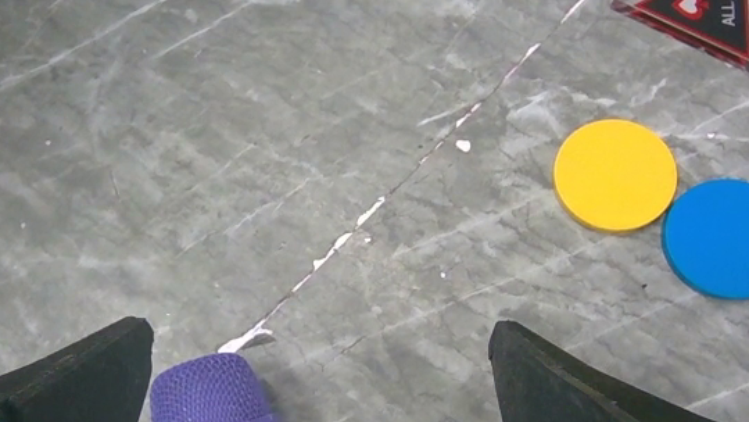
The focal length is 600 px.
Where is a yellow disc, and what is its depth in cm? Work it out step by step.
Position in the image: (613, 163)
Edges: (554, 175), (676, 175)
Size in pixels = 676 − 554 = 122 px
Real size ≈ 5.0 cm
Depth = focal length × real size / size in pixels = 600 × 5.0 / 122 = 24.6 cm
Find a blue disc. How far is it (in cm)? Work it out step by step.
Position in the image: (728, 233)
Edges: (730, 179), (730, 299)
Size in pixels = 299 − 179 = 120 px
Real size ≈ 5.0 cm
Depth = focal length × real size / size in pixels = 600 × 5.0 / 120 = 25.0 cm
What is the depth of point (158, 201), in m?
0.290
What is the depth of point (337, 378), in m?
0.258
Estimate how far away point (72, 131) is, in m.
0.307
